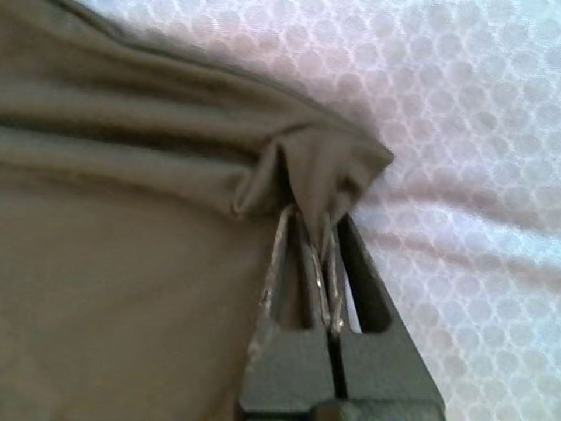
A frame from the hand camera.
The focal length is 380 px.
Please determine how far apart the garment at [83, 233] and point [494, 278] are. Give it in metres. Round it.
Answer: 0.14 metres.
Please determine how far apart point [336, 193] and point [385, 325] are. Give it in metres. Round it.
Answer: 0.04 metres.
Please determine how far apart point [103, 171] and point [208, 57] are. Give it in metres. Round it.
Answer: 0.05 metres.
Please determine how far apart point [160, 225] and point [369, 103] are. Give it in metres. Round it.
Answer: 0.08 metres.
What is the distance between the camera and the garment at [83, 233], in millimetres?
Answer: 135 millimetres.
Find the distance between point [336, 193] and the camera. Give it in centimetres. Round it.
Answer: 11 centimetres.
